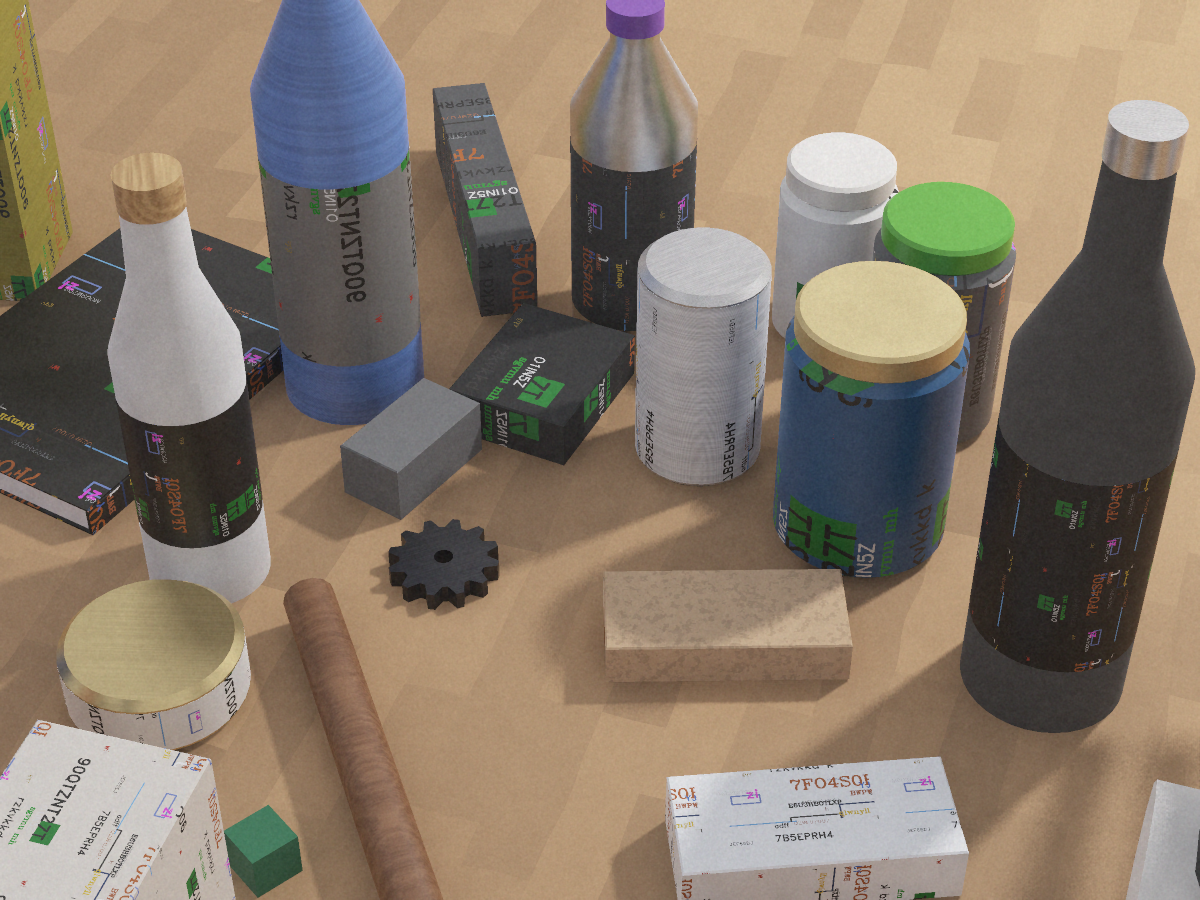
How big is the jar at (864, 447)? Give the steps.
Physical span ≈ 15.4 cm
Edge pixels: (848, 576), (888, 262)
Span in pixels = sqrt((888 - 848)^2 + (576 - 262)^2) = 317 px
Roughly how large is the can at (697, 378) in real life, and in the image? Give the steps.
Physical span ≈ 13.3 cm
Edge pixels: (691, 485), (707, 228)
Span in pixels = sqrt((707 - 691)^2 + (485 - 228)^2) = 257 px
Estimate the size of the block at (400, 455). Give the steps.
Physical span ≈ 7.8 cm
Edge pixels: (354, 496), (467, 398)
Span in pixels = sqrt((467 - 354)^2 + (496 - 398)^2) = 150 px
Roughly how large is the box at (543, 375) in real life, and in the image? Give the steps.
Physical span ≈ 7.5 cm
Edge pixels: (493, 337), (599, 418)
Span in pixels = sqrt((599 - 493)^2 + (418 - 337)^2) = 133 px
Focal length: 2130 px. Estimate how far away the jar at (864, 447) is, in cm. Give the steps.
Distance = focal length * physical span / span in pixels = 2130 * 15.4 / 317 = 103.5 cm
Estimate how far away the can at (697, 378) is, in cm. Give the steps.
Distance = focal length * physical span / span in pixels = 2130 * 13.3 / 257 = 110.2 cm
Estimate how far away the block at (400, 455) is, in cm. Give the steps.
Distance = focal length * physical span / span in pixels = 2130 * 7.8 / 150 = 110.8 cm
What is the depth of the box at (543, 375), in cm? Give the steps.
Distance = focal length * physical span / span in pixels = 2130 * 7.5 / 133 = 120.1 cm
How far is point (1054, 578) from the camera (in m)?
0.911
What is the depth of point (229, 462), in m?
0.985
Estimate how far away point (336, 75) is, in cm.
101.4
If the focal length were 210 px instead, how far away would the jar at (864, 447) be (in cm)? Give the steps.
Distance = focal length * physical span / span in pixels = 210 * 15.4 / 317 = 10.2 cm
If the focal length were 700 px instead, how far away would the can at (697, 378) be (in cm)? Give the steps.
Distance = focal length * physical span / span in pixels = 700 * 13.3 / 257 = 36.2 cm
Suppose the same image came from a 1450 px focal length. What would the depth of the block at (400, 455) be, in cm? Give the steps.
Distance = focal length * physical span / span in pixels = 1450 * 7.8 / 150 = 75.4 cm
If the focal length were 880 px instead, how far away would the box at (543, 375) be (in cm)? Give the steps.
Distance = focal length * physical span / span in pixels = 880 * 7.5 / 133 = 49.6 cm
